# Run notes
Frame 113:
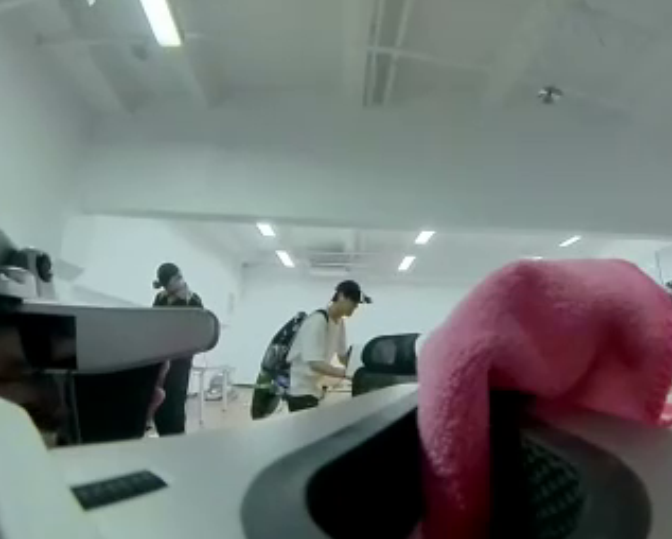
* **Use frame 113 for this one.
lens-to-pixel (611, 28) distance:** 1.57 m
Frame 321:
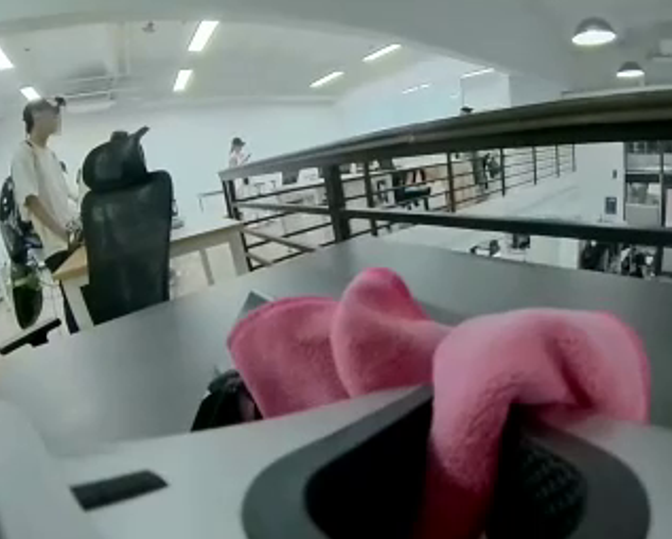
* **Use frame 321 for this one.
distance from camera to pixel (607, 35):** 1.99 m
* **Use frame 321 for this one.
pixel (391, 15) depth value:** 2.54 m
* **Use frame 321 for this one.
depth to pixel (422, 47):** 2.94 m
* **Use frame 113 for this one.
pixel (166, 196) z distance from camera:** 2.91 m
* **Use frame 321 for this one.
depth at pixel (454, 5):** 2.77 m
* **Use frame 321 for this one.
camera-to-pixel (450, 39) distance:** 2.96 m
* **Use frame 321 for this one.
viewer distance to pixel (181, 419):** 0.31 m
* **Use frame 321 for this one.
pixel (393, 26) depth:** 2.60 m
